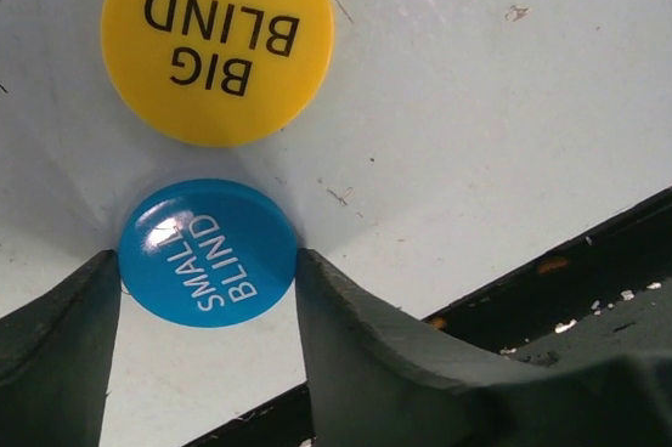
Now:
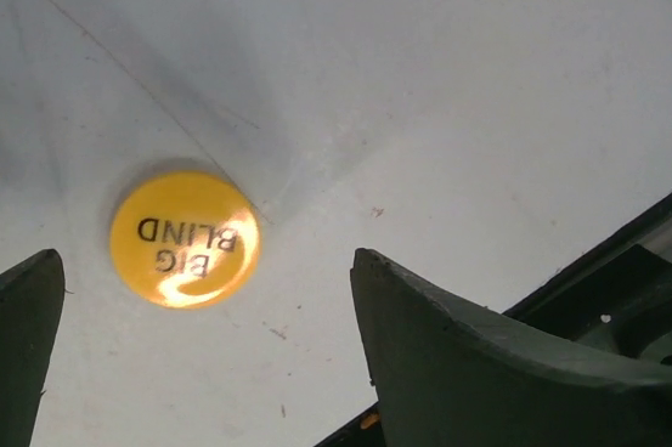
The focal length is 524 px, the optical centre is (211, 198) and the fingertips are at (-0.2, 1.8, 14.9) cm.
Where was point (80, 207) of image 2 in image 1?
out of view
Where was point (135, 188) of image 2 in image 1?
out of view
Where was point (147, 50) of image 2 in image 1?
out of view
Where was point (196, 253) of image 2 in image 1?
[233, 56]
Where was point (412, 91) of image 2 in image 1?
out of view
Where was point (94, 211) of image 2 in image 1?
out of view
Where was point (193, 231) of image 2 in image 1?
[231, 18]
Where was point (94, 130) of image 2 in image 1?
out of view
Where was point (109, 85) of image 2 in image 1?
out of view
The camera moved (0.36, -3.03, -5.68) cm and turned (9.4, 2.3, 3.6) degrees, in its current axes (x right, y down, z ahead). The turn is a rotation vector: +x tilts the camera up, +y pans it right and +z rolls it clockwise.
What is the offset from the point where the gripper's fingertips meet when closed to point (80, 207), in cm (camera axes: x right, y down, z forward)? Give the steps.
Match in image 1: out of view, so can't triangulate
Depth by eye ≈ 17.0 cm
Right of the camera = (x - centre x) × depth / focal length = (80 - 211) × 17.0 / 524 = -4.2 cm
Down from the camera = (y - centre y) × depth / focal length = (207 - 198) × 17.0 / 524 = 0.3 cm
Offset = (right, down, depth) - fingertips = (-4.2, 0.3, 17.0) - (-0.2, 1.8, 14.9) = (-4.0, -1.5, 2.1) cm
Would closing now pinch that exact spot? no
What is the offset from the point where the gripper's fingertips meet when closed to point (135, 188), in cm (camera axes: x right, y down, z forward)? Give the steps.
Match in image 1: out of view, so can't triangulate
Depth by eye ≈ 16.8 cm
Right of the camera = (x - centre x) × depth / focal length = (135 - 211) × 16.8 / 524 = -2.4 cm
Down from the camera = (y - centre y) × depth / focal length = (188 - 198) × 16.8 / 524 = -0.3 cm
Offset = (right, down, depth) - fingertips = (-2.4, -0.3, 16.8) - (-0.2, 1.8, 14.9) = (-2.2, -2.1, 1.9) cm
Would closing now pinch that exact spot? no
